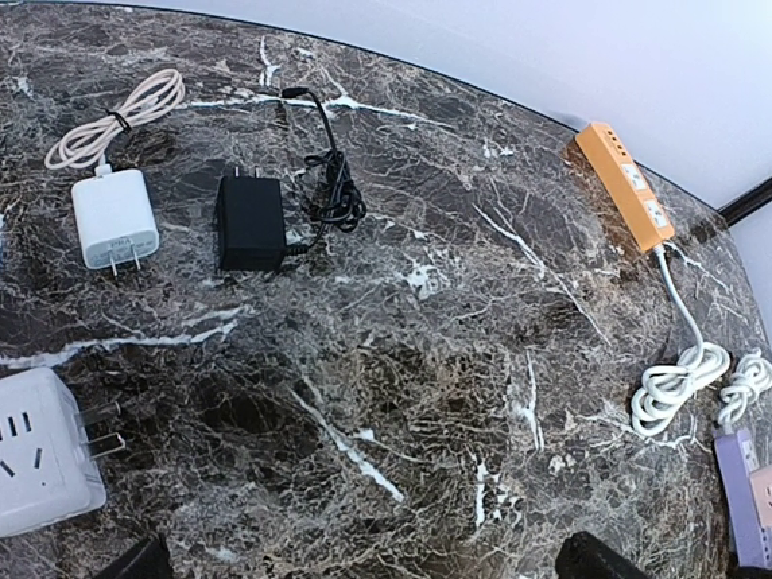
How wide must the gripper open to fit around the black adapter near (251, 221) in centimetres? Format: JSON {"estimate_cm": 3.7}
Quick one: the purple USB strip or the white cube adapter near (19, 467), which is farther out from the camera? Format: JSON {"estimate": "purple USB strip"}
Distance of the black adapter near (251, 221) from the lens in centimetres? Format: JSON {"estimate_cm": 24.0}
How much is the distance from the black adapter near (251, 221) to the white cube adapter near (19, 467) in centimetres? Format: JSON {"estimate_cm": 16.7}
